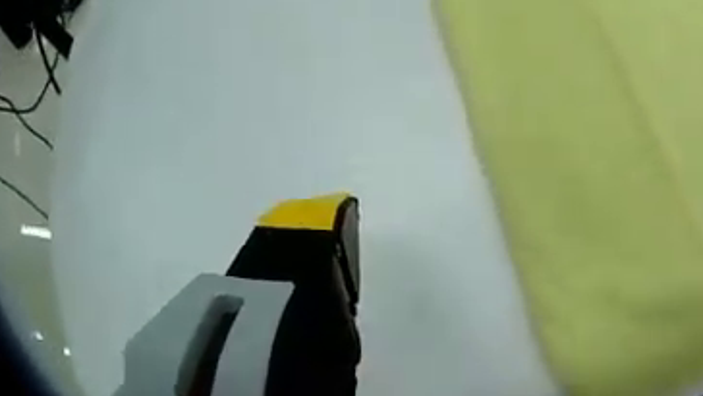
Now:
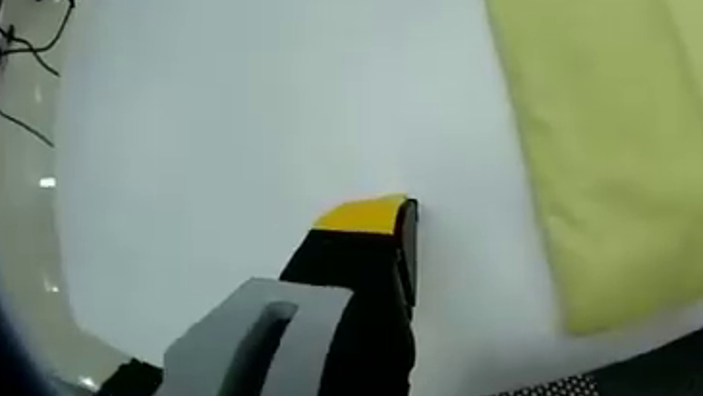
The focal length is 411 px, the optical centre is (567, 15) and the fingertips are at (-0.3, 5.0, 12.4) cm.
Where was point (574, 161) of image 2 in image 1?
[567, 277]
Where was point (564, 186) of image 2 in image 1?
[559, 299]
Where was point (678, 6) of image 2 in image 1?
[656, 117]
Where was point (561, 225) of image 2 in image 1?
[556, 330]
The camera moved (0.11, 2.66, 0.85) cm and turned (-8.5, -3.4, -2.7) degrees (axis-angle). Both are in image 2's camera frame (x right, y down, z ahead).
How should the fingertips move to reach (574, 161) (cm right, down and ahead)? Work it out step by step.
In image 1: (567, 277)
Lens distortion: too large to triangulate
Estimated depth ≈ 13.9 cm
Right of the camera ≈ 0.2 cm
Down from the camera ≈ 5.2 cm
From the fingertips = (right, down, depth) - fingertips = (0.2, 5.2, 13.9) - (-0.3, 5.0, 12.4) = (0.5, 0.2, 1.5) cm
Between the fingers? maybe
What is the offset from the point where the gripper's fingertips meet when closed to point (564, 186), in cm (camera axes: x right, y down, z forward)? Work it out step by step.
In image 1: (559, 299)
Lens distortion: too large to triangulate
Estimated depth ≈ 13.4 cm
Right of the camera ≈ -0.1 cm
Down from the camera ≈ 6.0 cm
From the fingertips = (right, down, depth) - fingertips = (-0.1, 6.0, 13.4) - (-0.3, 5.0, 12.4) = (0.2, 1.0, 1.0) cm
Between the fingers? maybe
